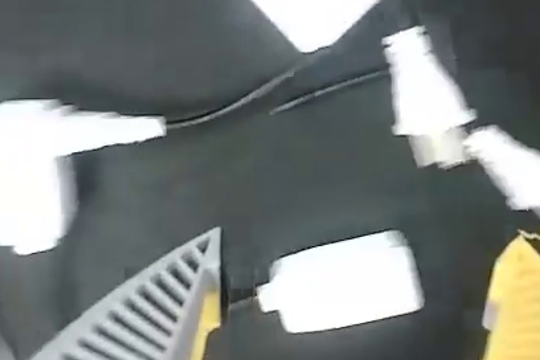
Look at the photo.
The true width of the white outlet socket at [342, 285] is 35 millimeters.
The longest visible dimension of the white outlet socket at [342, 285] is 68 millimeters.
